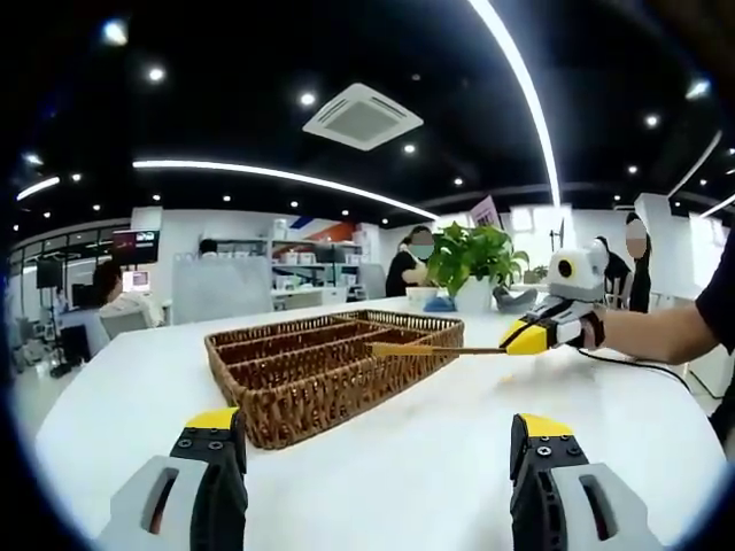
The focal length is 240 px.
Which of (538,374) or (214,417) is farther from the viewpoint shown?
(538,374)

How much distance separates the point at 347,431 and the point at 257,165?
3747mm

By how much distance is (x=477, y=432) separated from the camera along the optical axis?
0.523ft

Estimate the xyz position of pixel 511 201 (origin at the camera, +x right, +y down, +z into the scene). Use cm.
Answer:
(262.5, -188.2, 405.3)

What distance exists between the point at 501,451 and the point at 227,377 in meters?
0.22

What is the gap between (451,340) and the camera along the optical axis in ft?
1.10

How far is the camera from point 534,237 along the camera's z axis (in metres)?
3.89

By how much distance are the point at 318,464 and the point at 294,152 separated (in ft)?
11.36

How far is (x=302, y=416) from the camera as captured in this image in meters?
0.16

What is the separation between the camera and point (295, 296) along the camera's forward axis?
3087 mm

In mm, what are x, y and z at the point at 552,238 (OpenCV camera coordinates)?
(2179, -729, 2424)

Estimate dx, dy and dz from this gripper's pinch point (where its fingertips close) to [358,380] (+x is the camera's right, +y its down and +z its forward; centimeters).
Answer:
(-1.5, 2.3, 8.0)

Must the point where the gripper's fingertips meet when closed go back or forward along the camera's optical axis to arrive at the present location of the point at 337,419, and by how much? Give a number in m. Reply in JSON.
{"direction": "forward", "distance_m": 0.061}

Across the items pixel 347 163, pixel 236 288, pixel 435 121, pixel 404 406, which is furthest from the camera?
pixel 347 163

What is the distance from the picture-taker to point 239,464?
0.07m

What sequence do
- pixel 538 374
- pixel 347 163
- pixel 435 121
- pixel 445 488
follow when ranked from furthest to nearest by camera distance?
1. pixel 347 163
2. pixel 435 121
3. pixel 538 374
4. pixel 445 488

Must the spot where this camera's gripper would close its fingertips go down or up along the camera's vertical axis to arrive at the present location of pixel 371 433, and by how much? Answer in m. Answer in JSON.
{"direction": "down", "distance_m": 0.058}

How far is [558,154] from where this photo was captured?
229.9 centimetres

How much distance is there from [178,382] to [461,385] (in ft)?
1.20

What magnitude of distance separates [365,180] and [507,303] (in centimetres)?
374.3

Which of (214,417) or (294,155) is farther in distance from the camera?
(294,155)

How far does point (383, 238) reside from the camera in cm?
582.3

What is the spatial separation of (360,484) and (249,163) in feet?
12.34

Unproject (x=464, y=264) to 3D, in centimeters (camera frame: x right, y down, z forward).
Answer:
(26.5, -9.8, 72.2)

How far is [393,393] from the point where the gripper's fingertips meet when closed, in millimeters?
128

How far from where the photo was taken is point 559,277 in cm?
24.7

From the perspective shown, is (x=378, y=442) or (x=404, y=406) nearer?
(x=378, y=442)
